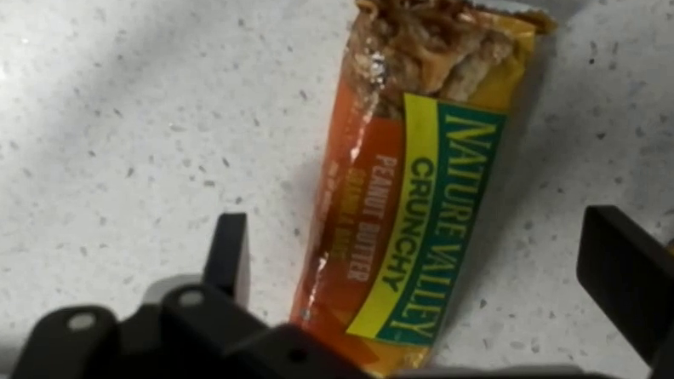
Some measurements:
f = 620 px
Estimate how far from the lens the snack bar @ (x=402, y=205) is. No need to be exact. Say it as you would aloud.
One hundred fifty-six millimetres.
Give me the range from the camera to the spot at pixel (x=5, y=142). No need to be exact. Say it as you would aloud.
One hundred seventy-seven millimetres.
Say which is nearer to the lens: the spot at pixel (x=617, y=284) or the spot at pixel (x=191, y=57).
The spot at pixel (x=617, y=284).
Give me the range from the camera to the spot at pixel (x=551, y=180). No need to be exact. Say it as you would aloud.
One hundred eighty-one millimetres.
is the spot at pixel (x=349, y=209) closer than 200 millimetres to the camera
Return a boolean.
True
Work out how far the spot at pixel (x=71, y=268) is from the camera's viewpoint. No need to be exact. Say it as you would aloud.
One hundred ninety-one millimetres.
